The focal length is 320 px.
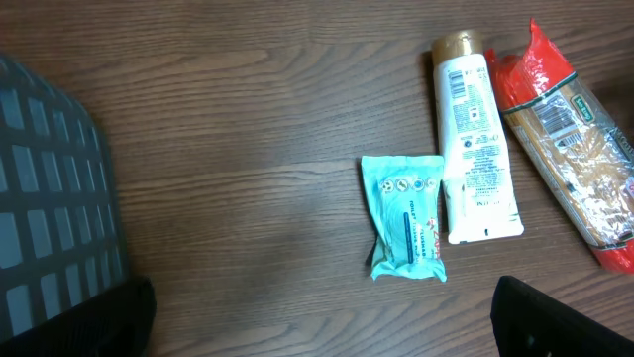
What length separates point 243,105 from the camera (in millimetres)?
330

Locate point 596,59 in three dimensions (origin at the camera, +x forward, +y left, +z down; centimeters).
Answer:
(37.9, -33.1, -14.3)

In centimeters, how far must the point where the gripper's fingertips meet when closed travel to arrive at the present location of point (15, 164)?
18.4

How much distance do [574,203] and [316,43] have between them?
321mm

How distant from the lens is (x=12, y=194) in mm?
165

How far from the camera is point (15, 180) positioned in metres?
0.169

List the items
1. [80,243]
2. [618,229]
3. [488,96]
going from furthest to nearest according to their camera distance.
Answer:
[618,229] → [488,96] → [80,243]

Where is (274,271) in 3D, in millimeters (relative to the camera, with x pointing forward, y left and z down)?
(330, 45, 94)

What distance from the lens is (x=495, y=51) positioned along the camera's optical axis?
1.197 ft

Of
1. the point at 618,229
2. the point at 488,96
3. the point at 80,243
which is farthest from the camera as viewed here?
the point at 618,229

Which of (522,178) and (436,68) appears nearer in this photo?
(436,68)

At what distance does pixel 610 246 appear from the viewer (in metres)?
0.343

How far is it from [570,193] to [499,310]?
1.083 feet

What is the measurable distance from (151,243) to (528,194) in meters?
0.411

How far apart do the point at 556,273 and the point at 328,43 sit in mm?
366

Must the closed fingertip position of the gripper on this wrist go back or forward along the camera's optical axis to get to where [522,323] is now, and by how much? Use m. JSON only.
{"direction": "back", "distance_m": 0.022}

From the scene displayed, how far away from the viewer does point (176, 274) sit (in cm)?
31.9

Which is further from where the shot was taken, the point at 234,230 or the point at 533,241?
the point at 533,241

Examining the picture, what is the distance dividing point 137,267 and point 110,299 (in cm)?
27.4

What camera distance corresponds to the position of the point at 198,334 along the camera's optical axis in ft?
1.050

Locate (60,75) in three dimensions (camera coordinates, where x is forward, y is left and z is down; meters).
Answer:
(0.310, 0.252, -0.101)

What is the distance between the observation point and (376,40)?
1.144 feet

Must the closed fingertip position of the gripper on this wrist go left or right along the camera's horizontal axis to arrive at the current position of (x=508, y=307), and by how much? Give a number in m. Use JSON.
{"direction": "right", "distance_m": 0.048}

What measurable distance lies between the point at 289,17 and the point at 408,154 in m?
0.193

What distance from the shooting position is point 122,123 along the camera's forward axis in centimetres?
31.6

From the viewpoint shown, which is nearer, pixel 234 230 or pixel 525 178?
pixel 234 230

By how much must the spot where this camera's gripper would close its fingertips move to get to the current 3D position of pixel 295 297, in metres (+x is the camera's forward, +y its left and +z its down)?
(0.236, 0.023, 0.089)
